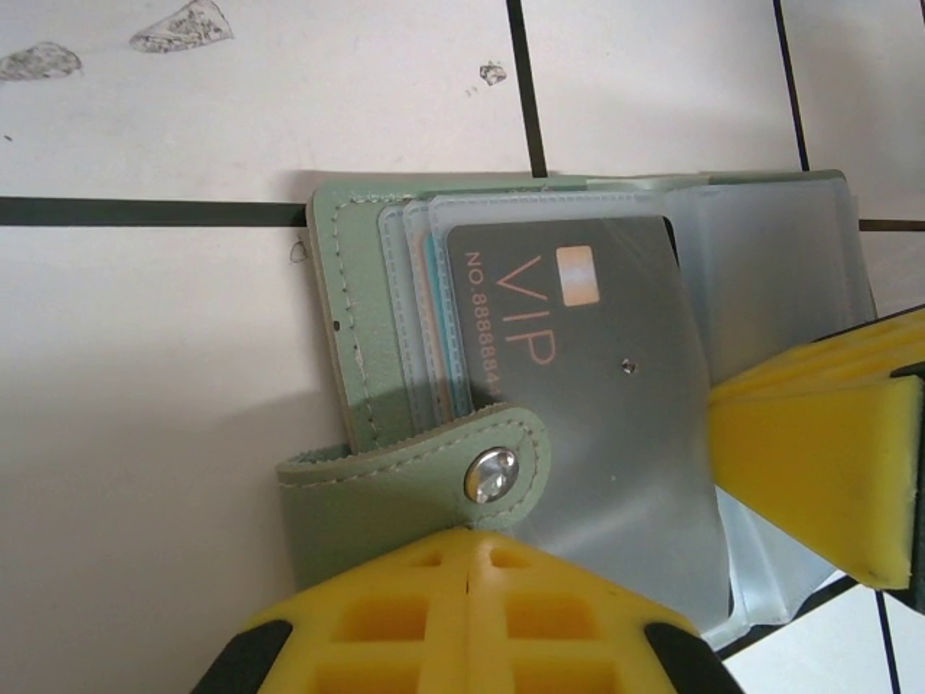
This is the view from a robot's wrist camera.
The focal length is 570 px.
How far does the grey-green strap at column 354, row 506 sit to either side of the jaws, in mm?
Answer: 16 left
